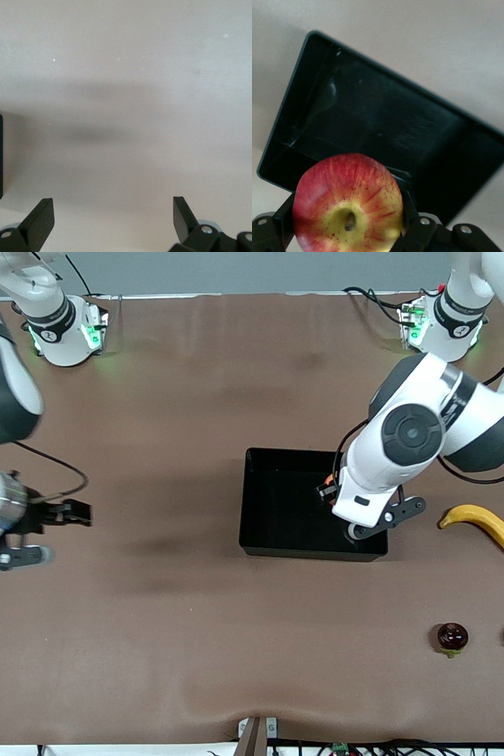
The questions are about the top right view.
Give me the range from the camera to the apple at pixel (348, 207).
113 millimeters
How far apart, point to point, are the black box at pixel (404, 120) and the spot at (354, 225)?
285 millimeters
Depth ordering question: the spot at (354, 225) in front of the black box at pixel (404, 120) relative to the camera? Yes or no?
Yes
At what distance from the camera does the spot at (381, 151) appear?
407 millimeters
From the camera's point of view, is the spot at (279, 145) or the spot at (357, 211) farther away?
The spot at (279, 145)
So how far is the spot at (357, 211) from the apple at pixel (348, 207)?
6 millimeters
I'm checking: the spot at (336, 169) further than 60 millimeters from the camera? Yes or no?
Yes
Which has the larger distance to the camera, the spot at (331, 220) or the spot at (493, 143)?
The spot at (493, 143)
